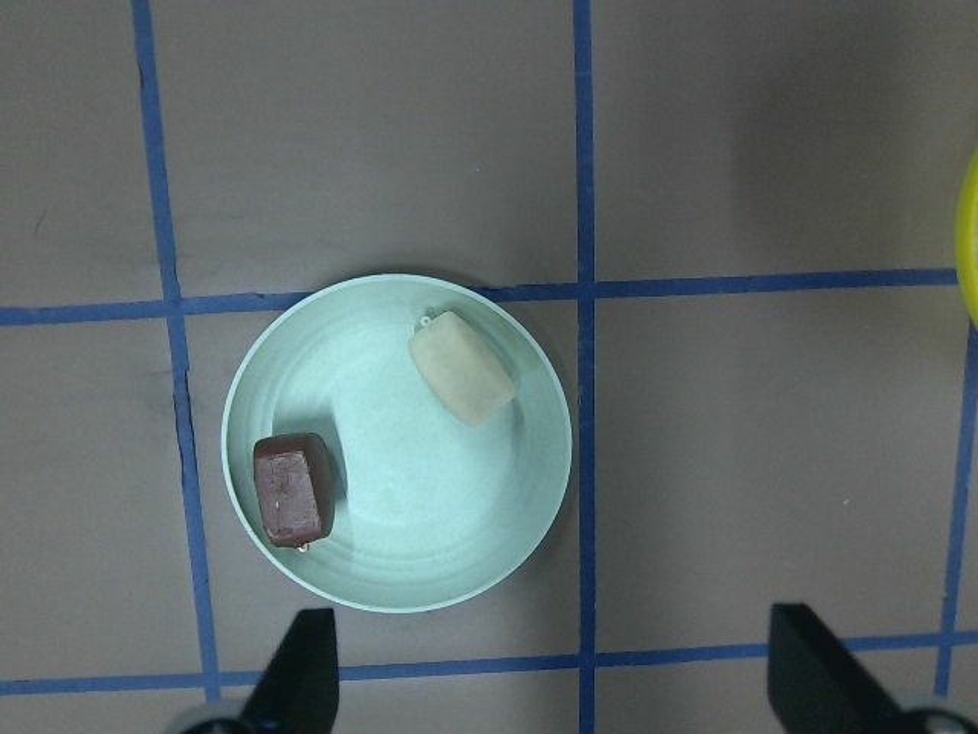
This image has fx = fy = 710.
Lateral offset, tool tip to the cream bun at (460, 367)? Tell me briefly.
Maybe 3.2 centimeters to the left.

What's the approach-axis offset to the cream bun at (460, 367) from the fingertips? Tell me briefly.
Still 23.5 centimeters.

How far apart sideways are the gripper tips and the brown bun at (295, 487), and in what direction? Tell me briefly.
Maybe 12.2 centimeters to the left.

How much more forward travel do the fingers need to be level with the brown bun at (295, 487)? Tell me briefly.
22.5 centimeters along the approach axis.

